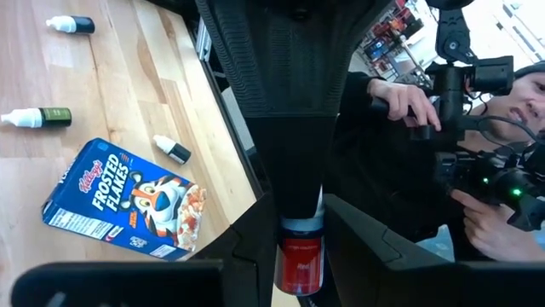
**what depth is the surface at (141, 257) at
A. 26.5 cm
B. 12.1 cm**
A.

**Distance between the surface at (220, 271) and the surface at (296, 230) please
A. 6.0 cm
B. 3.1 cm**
A.

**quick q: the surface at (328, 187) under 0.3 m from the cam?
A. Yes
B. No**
B.

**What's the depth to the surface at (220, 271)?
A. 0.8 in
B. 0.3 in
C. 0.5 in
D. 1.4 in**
D.

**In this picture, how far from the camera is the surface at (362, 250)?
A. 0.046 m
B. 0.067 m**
B.

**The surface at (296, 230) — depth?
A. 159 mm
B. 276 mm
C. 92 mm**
C.

